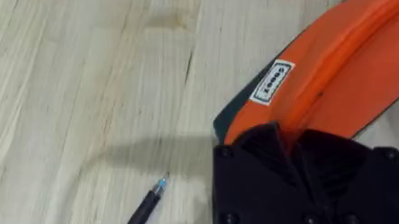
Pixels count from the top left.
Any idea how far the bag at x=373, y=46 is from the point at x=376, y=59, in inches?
0.4 inches.
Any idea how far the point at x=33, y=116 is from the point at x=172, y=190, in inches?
5.4 inches.
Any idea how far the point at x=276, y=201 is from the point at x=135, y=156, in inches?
7.0 inches.
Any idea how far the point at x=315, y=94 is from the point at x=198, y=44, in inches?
5.4 inches.
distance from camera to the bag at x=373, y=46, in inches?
7.6 inches.
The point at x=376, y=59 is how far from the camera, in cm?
19.8 centimetres.
